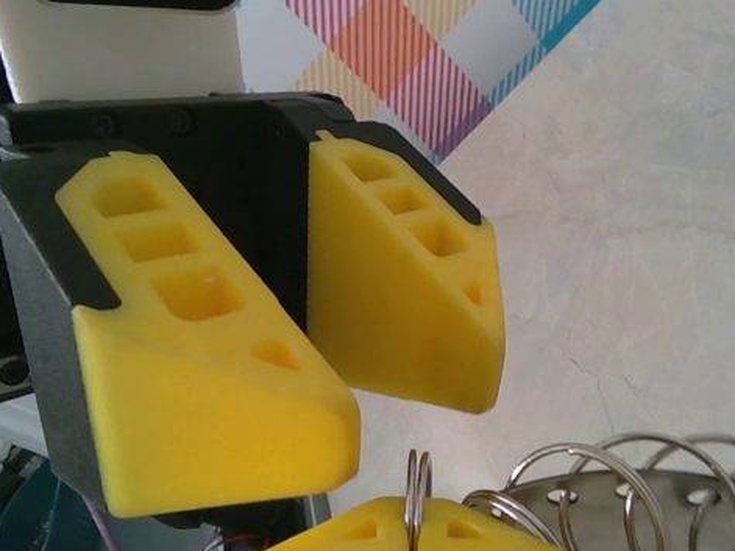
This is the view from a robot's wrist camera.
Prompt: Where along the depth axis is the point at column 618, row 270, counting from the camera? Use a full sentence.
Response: The depth of the point at column 618, row 270 is 412 mm.

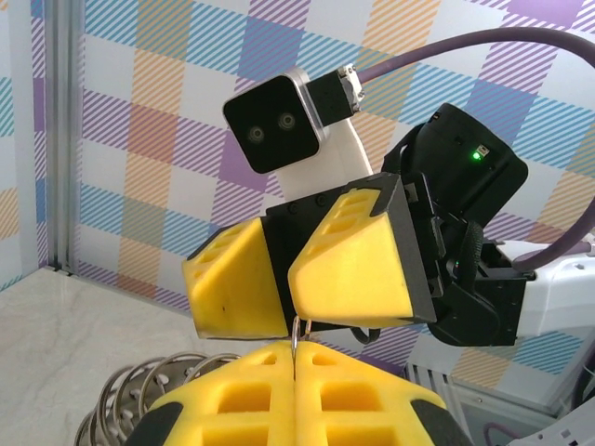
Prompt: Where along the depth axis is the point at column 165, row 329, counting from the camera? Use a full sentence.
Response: The depth of the point at column 165, row 329 is 632 mm.

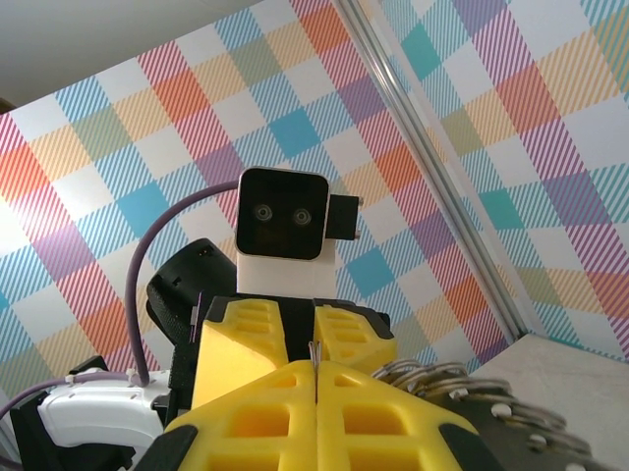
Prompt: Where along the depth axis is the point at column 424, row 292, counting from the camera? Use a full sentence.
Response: The depth of the point at column 424, row 292 is 888 mm.

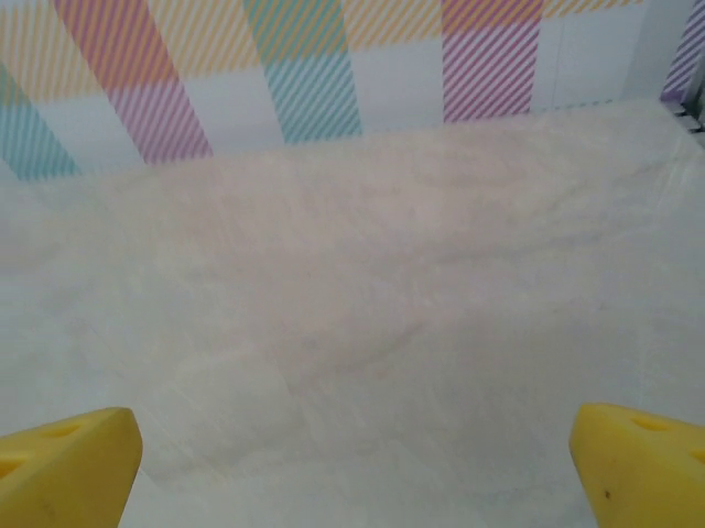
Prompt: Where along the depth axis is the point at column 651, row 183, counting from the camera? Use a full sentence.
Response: The depth of the point at column 651, row 183 is 335 mm.

